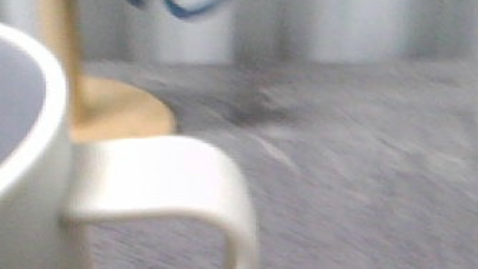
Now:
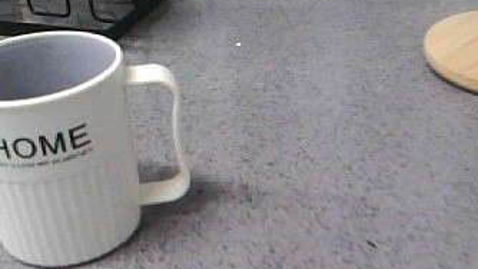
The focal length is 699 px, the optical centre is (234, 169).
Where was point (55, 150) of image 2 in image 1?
out of view
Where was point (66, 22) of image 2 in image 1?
out of view
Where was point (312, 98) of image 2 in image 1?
out of view
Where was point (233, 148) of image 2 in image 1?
out of view
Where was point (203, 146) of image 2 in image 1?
out of view
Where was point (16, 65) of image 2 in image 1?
out of view
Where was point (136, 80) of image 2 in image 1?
out of view
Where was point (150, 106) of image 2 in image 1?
out of view
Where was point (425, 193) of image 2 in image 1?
out of view
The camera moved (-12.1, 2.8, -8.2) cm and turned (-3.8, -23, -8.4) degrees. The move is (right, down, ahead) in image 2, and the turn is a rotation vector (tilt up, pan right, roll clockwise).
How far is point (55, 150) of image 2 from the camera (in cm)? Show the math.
Same point in image 1: out of view, so can't triangulate
Estimated depth ≈ 30.2 cm
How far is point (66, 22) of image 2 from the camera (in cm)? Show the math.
Same point in image 1: out of view, so can't triangulate
Estimated depth ≈ 61.2 cm
